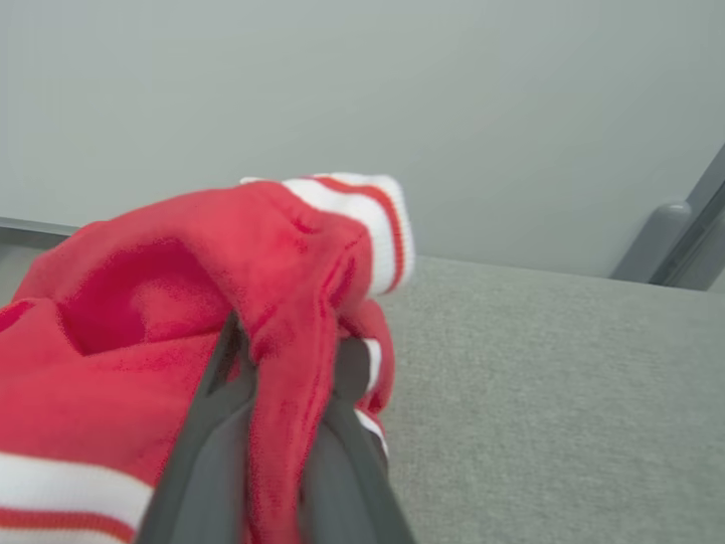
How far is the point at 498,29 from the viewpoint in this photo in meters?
0.507

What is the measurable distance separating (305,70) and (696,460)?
48.0 centimetres

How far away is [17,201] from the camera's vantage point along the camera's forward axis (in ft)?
2.264

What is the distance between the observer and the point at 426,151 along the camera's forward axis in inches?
23.67

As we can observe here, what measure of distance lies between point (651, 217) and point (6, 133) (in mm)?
839

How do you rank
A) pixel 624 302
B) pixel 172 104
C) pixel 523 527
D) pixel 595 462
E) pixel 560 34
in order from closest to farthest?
pixel 523 527, pixel 595 462, pixel 624 302, pixel 560 34, pixel 172 104

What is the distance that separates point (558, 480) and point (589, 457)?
0.020 m

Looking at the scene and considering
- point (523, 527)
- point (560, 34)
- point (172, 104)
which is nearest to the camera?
point (523, 527)

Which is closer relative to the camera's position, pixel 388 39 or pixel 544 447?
pixel 544 447

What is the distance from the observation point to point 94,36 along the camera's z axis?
0.519 m

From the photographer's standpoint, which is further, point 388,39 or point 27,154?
point 27,154

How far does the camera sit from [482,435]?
22.4 centimetres

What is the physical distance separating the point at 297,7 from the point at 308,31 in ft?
0.084

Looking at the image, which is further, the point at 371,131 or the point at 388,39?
the point at 371,131

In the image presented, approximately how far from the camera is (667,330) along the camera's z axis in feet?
0.962

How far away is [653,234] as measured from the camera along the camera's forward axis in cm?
65.0

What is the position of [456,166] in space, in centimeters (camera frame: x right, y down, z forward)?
(10.9, -12.5, 61.3)

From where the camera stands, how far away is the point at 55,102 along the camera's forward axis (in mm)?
575

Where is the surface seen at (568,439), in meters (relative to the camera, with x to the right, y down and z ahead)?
(0.089, 0.073, 0.227)

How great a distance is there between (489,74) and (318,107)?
18.3cm

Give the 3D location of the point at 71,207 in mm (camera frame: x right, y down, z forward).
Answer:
(-440, -100, 691)

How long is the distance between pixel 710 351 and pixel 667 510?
0.365 feet

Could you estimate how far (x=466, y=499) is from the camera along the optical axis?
20.1 centimetres
